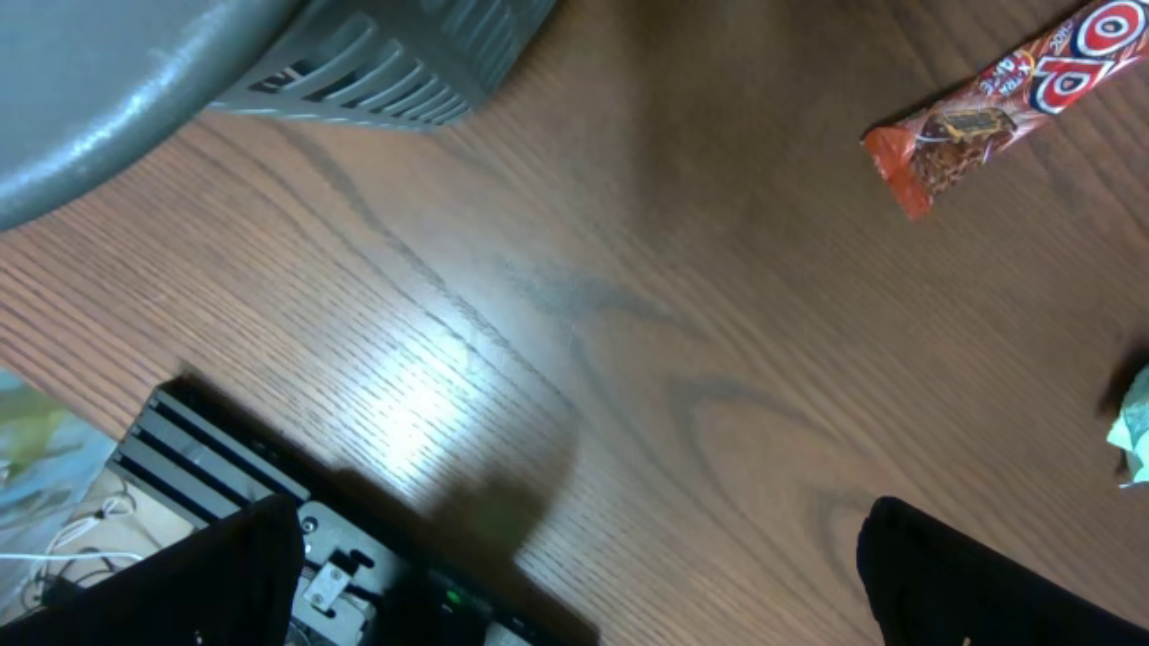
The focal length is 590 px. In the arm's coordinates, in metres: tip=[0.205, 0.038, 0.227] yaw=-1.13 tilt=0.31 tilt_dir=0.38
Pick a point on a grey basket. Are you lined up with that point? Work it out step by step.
Grey basket: pixel (377, 63)
Going straight down, the gripper lands at: (569, 322)
Error right in the image ≈ -0.049 m
Error up in the image ≈ 0.089 m
Image right, in the arm's axes = (cos(yaw), sin(yaw)) = (cos(-1.13), sin(-1.13)) = (0.427, -0.904)
Image up, in the arm's axes = (-sin(yaw), cos(yaw)) = (0.904, 0.427)
Move = error right × image right + error up × image up = -0.049 × (0.427, -0.904) + 0.089 × (0.904, 0.427) = (0.060, 0.082) m
Goal = tip + move = (0.205, 0.038) + (0.060, 0.082) = (0.265, 0.120) m
Length of the move = √(0.060² + 0.082²) = 0.102 m
Lined up (within 0.02 m)? 0.102 ≥ 0.02, so no
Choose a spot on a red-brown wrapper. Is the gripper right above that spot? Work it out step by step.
Red-brown wrapper: pixel (927, 149)
Going straight down, the gripper lands at: (569, 322)
Error right in the image ≈ 0.187 m
Error up in the image ≈ 0.097 m
Image right, in the arm's axes = (cos(yaw), sin(yaw)) = (cos(-1.13), sin(-1.13)) = (0.427, -0.904)
Image up, in the arm's axes = (-sin(yaw), cos(yaw)) = (0.904, 0.427)
Move = error right × image right + error up × image up = 0.187 × (0.427, -0.904) + 0.097 × (0.904, 0.427) = (0.168, -0.128) m
Goal = tip + move = (0.205, 0.038) + (0.168, -0.128) = (0.373, -0.090) m
Length of the move = √(0.168² + (-0.128)²) = 0.211 m
Lined up (within 0.02 m)? 0.211 ≥ 0.02, so no
